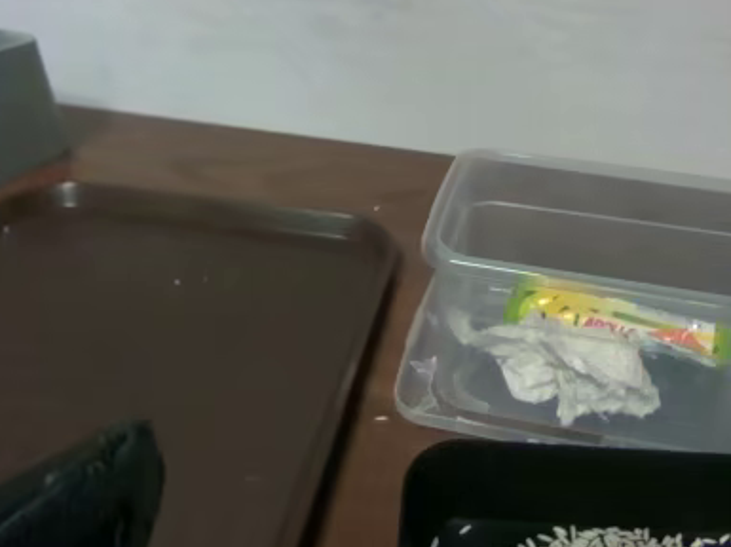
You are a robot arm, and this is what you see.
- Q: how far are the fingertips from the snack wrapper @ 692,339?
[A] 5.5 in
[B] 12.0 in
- [B] 12.0 in
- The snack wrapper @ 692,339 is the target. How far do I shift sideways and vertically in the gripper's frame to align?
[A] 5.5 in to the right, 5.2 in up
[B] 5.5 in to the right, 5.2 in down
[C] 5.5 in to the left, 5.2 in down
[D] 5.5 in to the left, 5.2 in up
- [B] 5.5 in to the right, 5.2 in down
